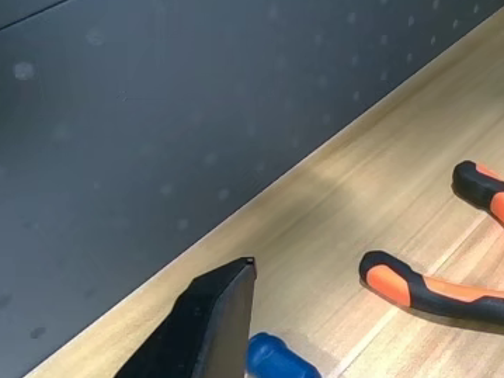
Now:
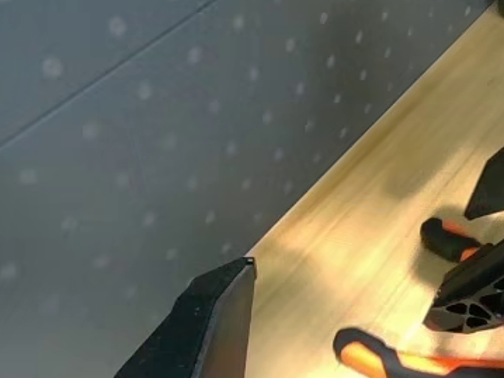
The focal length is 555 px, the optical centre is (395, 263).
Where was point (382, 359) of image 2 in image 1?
[408, 282]
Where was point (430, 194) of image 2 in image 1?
[467, 140]
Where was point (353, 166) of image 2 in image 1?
[390, 110]
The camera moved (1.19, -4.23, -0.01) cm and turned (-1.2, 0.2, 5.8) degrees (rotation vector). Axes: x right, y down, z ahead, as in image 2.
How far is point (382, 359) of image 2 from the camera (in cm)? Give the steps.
Match in image 1: (408, 282)
Lens distortion: small
Without the rotation = (408, 282) rotated by (1.2, -0.2, -5.8) degrees = (407, 269)
Shift in y = 269 − 359 = -90 px
Pixels from centre = 269 − 263 = 6 px
Depth = (focal length × move down − pixels from centre × move ahead) ÷ shift = (555 × (-4.23) − 6 × (-0.01)) ÷ (-90) = (-2347.65 − (-0.06)) ÷ (-90) = -2347.59 ÷ (-90) = 26.1 cm
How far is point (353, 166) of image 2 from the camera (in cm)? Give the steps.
Match in image 1: (390, 110)
Lens distortion: small
Without the rotation = (390, 110) rotated by (1.2, -0.2, -5.8) degrees = (372, 99)
Shift in y = 99 − 166 = -67 px
Pixels from centre = 99 − 263 = -164 px
Depth = (focal length × move down − pixels from centre × move ahead) ÷ shift = (555 × (-4.23) − (-164) × (-0.01)) ÷ (-67) = (-2347.65 − 1.64) ÷ (-67) = -2349.29 ÷ (-67) = 35.1 cm
